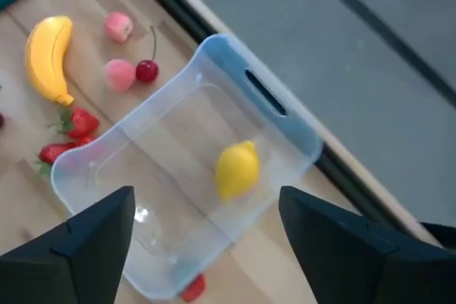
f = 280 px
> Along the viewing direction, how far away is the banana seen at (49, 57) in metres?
0.273
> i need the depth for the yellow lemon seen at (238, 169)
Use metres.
0.263
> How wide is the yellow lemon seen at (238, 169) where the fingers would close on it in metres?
0.045
